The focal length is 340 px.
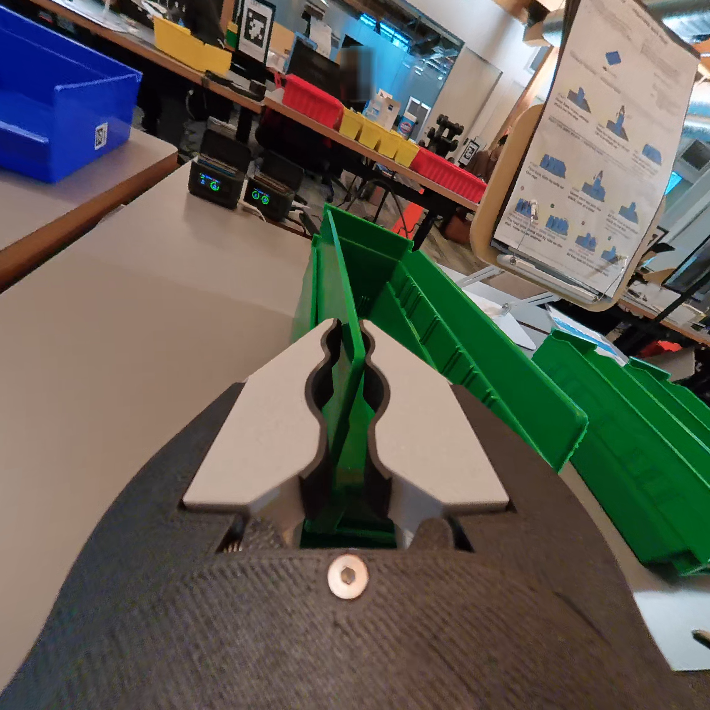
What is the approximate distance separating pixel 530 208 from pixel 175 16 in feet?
6.766

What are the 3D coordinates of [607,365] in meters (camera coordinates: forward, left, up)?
(0.506, -0.378, -0.014)

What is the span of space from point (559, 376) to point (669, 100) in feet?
1.746

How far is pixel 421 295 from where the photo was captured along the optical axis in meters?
0.297

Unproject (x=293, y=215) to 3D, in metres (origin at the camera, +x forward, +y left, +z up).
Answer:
(0.659, 0.123, 0.279)

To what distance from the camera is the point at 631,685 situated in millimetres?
42

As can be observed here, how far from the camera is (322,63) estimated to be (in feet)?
7.183

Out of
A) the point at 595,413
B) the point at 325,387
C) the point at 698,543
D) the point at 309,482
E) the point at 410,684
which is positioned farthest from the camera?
the point at 595,413

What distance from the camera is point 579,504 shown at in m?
0.065

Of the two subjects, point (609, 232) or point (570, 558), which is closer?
point (570, 558)

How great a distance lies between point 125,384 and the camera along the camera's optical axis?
251 millimetres

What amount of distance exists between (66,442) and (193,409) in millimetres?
76

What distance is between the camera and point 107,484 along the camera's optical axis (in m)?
0.201

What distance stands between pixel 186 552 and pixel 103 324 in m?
0.296

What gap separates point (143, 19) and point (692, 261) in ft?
8.830

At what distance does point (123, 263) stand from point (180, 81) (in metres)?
1.631

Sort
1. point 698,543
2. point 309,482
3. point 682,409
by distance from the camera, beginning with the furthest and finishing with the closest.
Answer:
point 682,409 → point 698,543 → point 309,482

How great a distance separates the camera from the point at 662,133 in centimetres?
56.3

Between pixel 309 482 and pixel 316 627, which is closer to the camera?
pixel 316 627

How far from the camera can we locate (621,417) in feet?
1.287

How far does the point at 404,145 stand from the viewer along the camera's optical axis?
65.59 inches

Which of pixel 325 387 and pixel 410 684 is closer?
pixel 410 684

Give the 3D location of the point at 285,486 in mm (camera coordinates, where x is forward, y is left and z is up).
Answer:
(68, 14, -26)
